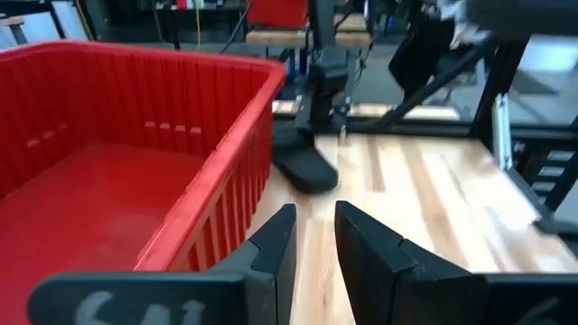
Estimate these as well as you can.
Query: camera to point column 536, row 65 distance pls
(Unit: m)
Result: Approx. 4.082 m
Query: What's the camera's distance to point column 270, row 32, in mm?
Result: Approx. 2038 mm
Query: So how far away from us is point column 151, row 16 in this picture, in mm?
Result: Approx. 5075 mm
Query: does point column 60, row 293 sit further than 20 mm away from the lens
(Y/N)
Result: Y
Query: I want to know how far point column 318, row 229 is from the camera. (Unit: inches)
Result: Approx. 18.2 in
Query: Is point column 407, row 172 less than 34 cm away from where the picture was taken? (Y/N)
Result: N
